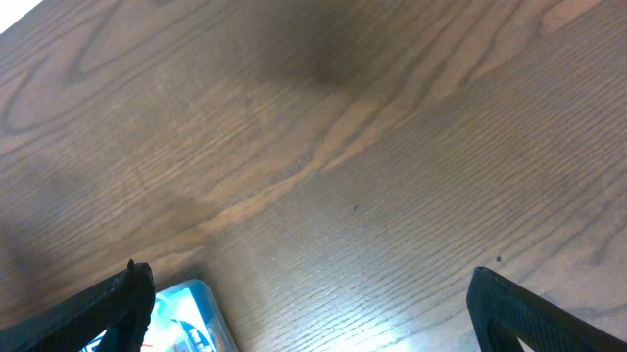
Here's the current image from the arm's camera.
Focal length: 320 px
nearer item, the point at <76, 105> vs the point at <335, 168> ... the point at <335, 168>
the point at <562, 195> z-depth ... 10.3 inches
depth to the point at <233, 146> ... 12.4 inches
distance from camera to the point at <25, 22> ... 14.6 inches
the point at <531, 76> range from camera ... 10.6 inches
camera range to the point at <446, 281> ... 10.8 inches
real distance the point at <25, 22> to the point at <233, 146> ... 12.0 inches
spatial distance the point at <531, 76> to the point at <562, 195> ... 4.1 inches
